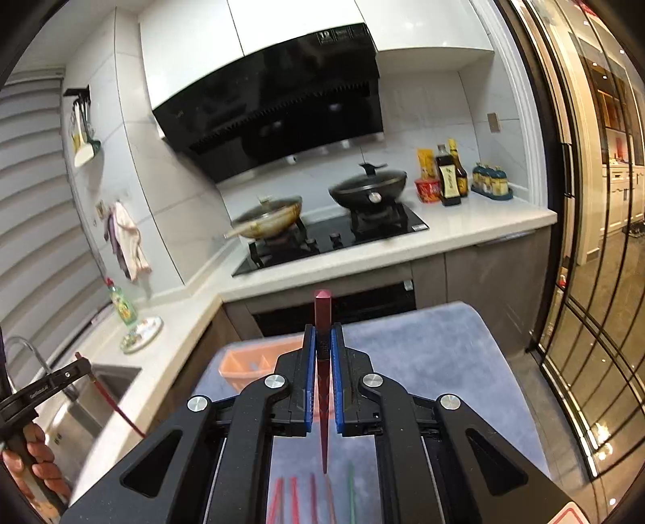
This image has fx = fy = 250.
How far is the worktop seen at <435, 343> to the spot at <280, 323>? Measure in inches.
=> I'd say 23.7 inches.
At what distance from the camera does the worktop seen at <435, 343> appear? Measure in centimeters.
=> 44.7 centimeters from the camera.
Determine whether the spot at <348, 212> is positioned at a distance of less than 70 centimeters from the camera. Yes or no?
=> No.
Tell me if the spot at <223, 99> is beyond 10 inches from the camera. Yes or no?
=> Yes.
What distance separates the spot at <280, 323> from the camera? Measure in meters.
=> The spot at <280, 323> sits about 0.907 meters away.
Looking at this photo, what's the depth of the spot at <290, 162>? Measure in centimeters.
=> It's 112.3 centimeters away.
